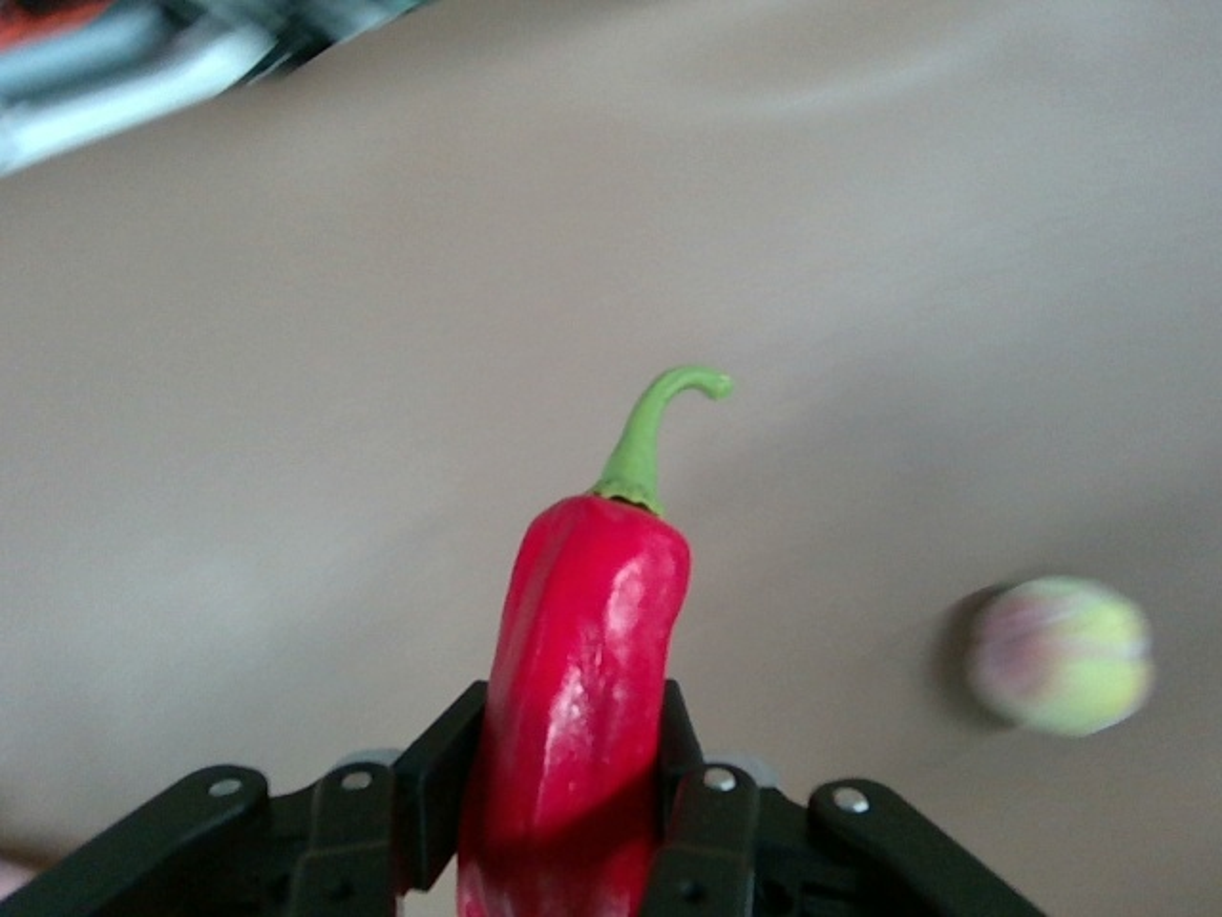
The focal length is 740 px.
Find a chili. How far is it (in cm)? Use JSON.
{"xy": [573, 669], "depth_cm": 11.9}
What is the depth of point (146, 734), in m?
0.39
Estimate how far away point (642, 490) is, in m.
0.15
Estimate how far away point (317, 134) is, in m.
0.40
